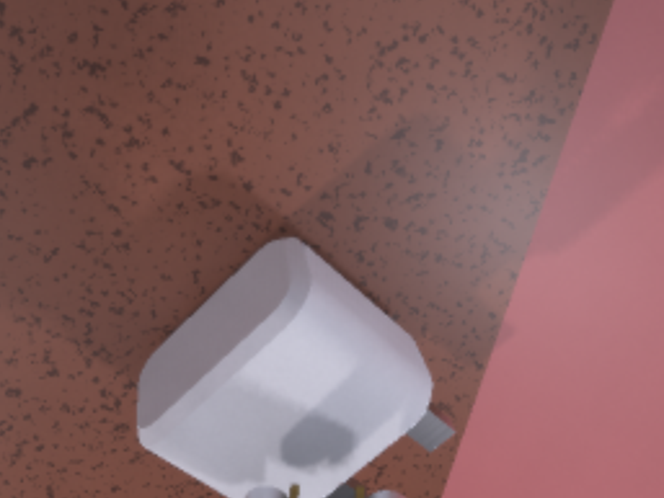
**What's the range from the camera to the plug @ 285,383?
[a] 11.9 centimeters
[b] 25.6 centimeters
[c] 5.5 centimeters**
[a]

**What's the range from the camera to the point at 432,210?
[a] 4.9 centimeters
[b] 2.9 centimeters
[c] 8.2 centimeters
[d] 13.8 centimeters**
[d]

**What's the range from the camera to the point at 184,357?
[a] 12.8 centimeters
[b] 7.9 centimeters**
[a]

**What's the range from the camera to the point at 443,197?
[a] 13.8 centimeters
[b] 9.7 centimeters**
[a]

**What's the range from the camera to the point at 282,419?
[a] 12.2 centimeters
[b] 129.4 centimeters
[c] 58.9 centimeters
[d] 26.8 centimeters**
[a]

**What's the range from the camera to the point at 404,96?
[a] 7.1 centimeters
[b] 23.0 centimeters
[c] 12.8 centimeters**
[c]

